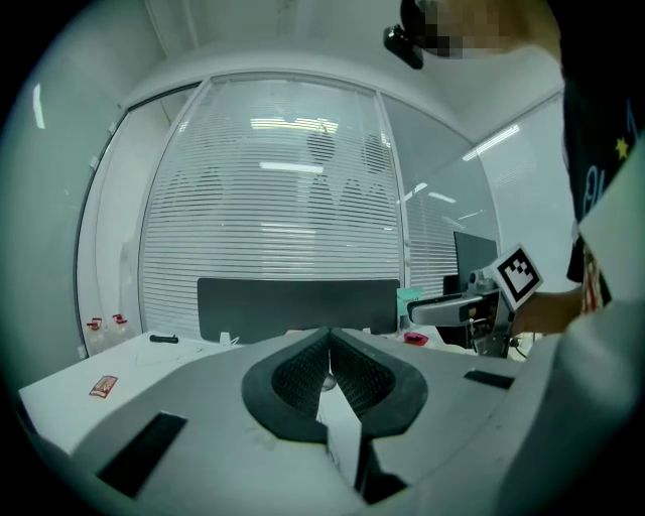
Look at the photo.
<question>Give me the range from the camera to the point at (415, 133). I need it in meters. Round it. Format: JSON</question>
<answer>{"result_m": 0.81}</answer>
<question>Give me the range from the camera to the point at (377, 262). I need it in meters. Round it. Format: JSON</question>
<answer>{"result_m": 0.67}</answer>
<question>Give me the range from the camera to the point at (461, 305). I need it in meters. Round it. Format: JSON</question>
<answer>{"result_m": 0.14}</answer>
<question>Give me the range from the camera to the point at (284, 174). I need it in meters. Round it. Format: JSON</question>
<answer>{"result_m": 0.63}</answer>
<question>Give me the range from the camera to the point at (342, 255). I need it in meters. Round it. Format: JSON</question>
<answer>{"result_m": 0.64}</answer>
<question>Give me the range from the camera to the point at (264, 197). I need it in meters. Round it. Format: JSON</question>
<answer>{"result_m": 0.60}</answer>
